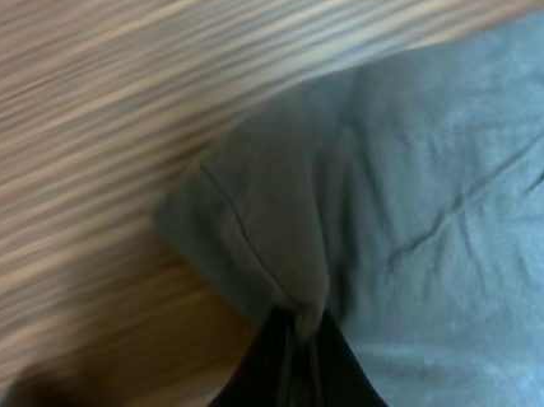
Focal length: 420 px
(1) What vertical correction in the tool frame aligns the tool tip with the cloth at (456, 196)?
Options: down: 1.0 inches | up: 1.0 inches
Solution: up: 1.0 inches
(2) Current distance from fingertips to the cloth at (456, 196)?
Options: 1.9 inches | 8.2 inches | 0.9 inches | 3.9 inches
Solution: 1.9 inches
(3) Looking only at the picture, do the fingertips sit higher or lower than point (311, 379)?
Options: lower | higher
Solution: higher
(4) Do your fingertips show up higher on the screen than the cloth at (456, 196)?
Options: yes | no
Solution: no
